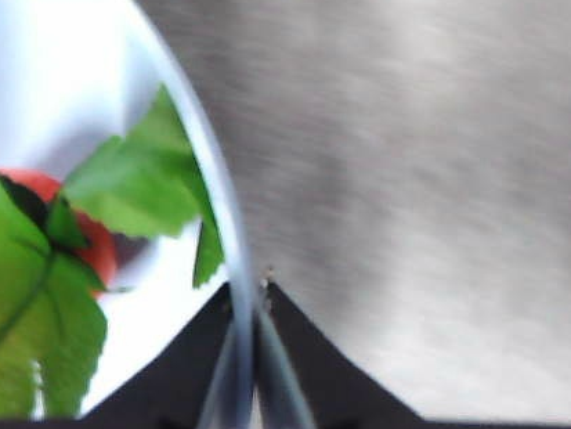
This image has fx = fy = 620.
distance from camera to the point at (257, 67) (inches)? about 6.7 inches
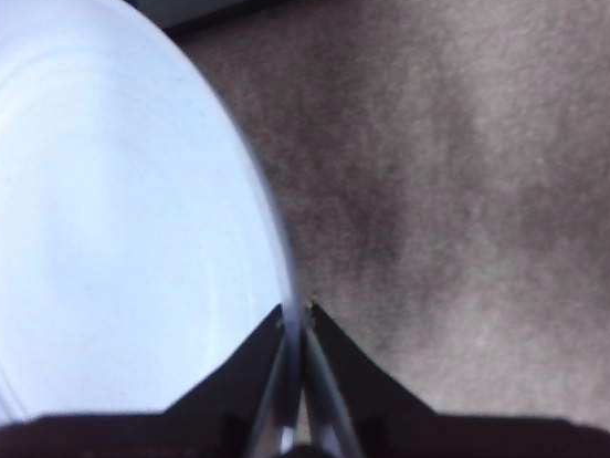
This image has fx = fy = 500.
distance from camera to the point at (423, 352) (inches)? about 6.8 inches
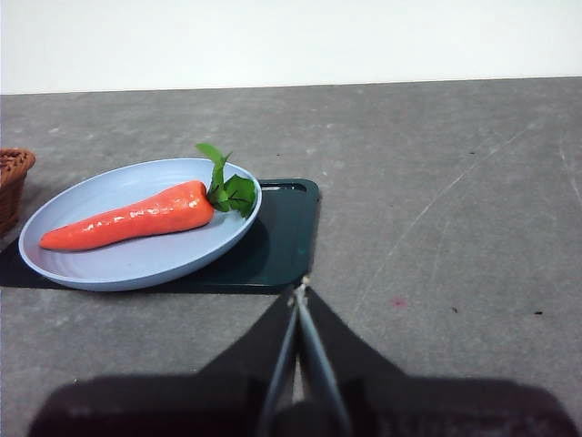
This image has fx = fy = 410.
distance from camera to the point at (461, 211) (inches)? about 14.5 inches
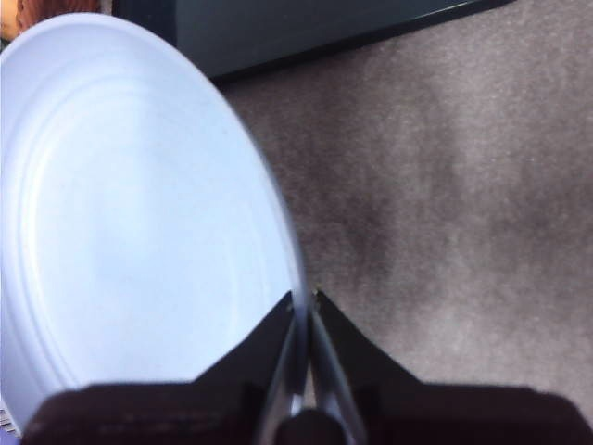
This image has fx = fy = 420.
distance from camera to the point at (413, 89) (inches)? about 7.0 inches
